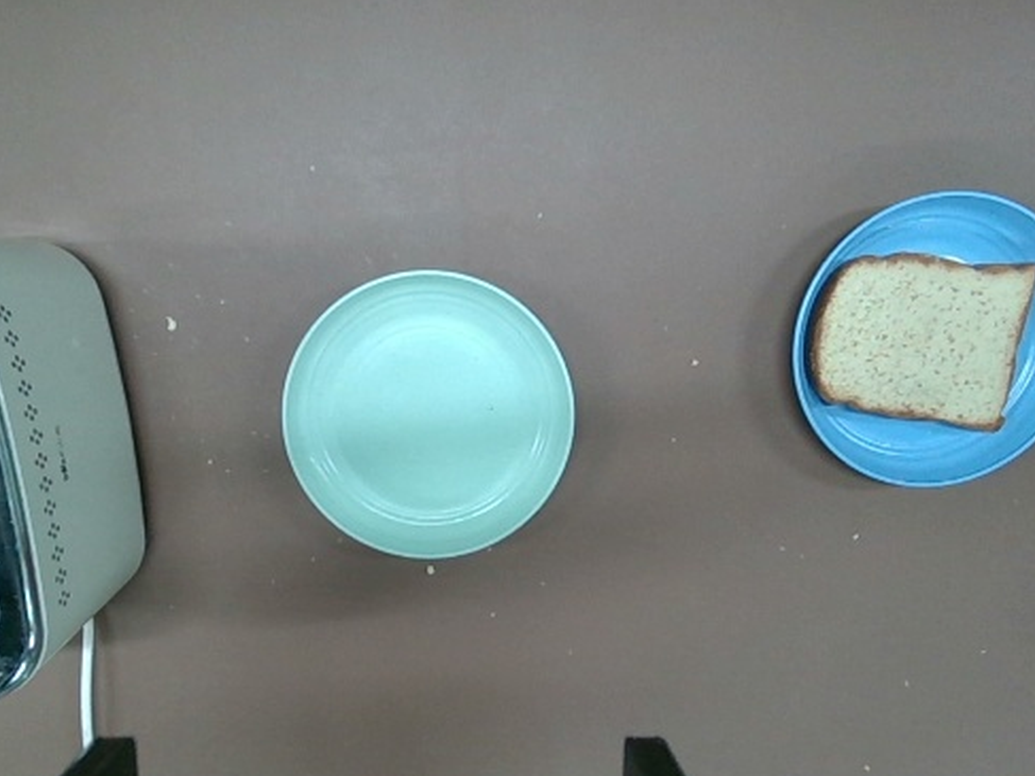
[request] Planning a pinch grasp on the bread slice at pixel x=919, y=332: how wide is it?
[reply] 13.4 cm
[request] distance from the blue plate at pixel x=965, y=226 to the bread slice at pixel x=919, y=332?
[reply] 7.8 cm
